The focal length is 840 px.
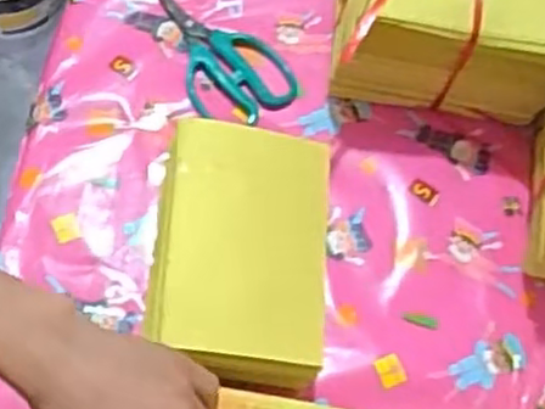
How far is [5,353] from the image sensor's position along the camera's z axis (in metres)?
0.401

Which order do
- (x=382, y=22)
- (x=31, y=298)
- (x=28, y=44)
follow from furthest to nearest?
(x=28, y=44)
(x=382, y=22)
(x=31, y=298)

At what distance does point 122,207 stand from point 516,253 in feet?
0.982

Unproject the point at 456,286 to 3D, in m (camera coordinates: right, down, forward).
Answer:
(0.136, 0.061, 0.639)

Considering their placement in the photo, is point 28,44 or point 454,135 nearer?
point 454,135

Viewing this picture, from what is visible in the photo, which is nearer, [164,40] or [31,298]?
[31,298]

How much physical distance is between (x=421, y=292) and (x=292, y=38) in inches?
9.04

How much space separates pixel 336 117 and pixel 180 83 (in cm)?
12.7

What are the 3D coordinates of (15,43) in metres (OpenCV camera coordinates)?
(-0.464, -0.291, 1.476)

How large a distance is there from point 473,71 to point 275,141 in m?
0.157

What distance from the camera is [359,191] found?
650 millimetres

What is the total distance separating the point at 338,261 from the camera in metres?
0.634

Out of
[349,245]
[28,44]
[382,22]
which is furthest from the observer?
[28,44]

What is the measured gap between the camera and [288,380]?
22.51 inches

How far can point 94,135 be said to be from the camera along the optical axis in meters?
0.641

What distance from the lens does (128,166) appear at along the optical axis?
25.20 inches

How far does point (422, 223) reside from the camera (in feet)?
2.135

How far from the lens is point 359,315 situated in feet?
2.041

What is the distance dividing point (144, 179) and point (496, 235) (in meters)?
0.272

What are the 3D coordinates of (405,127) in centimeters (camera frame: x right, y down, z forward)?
(10.5, -6.2, 67.5)

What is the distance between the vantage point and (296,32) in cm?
69.1

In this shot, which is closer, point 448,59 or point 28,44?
point 448,59

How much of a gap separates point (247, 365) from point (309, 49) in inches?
10.83
